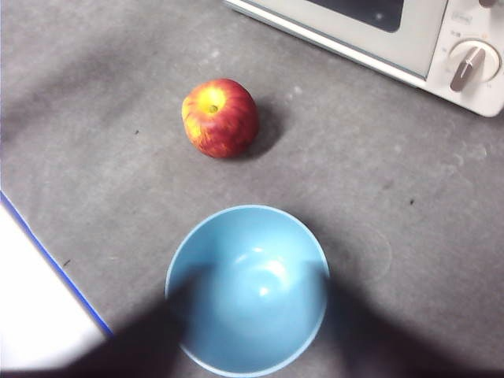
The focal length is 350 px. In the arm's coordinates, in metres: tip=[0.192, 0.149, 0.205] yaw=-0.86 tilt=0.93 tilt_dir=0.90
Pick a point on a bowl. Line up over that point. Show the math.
Bowl: at (254, 316)
Where the gripper would land: (307, 335)
Offset right in the picture ≈ -0.043 m
Offset up in the picture ≈ 0.019 m
Picture right, in the arm's axes = (cos(yaw), sin(yaw)) = (cos(-0.86), sin(-0.86)) = (0.652, -0.758)
Picture up, in the arm's axes = (-sin(yaw), cos(yaw)) = (0.758, 0.652)
Move = offset right × picture right + offset up × picture up = -0.043 × (0.652, -0.758) + 0.019 × (0.758, 0.652) = (-0.014, 0.045) m
Goal = tip + move = (0.192, 0.149) + (-0.014, 0.045) = (0.178, 0.194) m
Distance to move = √((-0.014)² + 0.045²) = 0.047 m
Lined up before the move (within 0.02 m)? 0.047 ≥ 0.02, so no
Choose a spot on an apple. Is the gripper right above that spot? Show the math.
Apple: at (219, 110)
Where the gripper would land: (307, 335)
Offset right in the picture ≈ -0.065 m
Offset up in the picture ≈ 0.188 m
Picture right, in the arm's axes = (cos(yaw), sin(yaw)) = (cos(-0.86), sin(-0.86)) = (0.652, -0.758)
Picture up, in the arm's axes = (-sin(yaw), cos(yaw)) = (0.758, 0.652)
Move = offset right × picture right + offset up × picture up = -0.065 × (0.652, -0.758) + 0.188 × (0.758, 0.652) = (0.100, 0.172) m
Goal = tip + move = (0.192, 0.149) + (0.100, 0.172) = (0.292, 0.321) m
Distance to move = √(0.100² + 0.172²) = 0.199 m
Lined up (within 0.02 m)? 0.199 ≥ 0.02, so no
